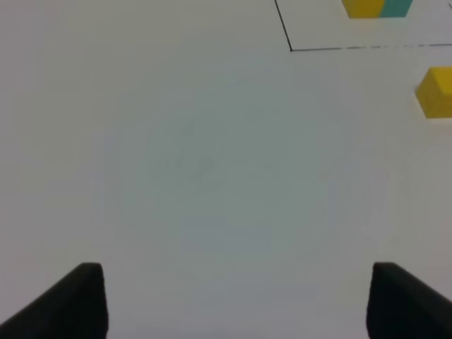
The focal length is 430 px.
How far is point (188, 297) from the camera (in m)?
0.335
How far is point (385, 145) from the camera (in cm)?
42.9
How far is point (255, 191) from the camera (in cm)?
39.2
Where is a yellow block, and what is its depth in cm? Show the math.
Location: (436, 92)
Opposite edges: (433, 67), (433, 118)
Size in pixels = 118 - 67 = 51 px
True size ≈ 5.2 cm
Depth = focal length * true size / size in pixels = 430 * 5.2 / 51 = 43.8 cm
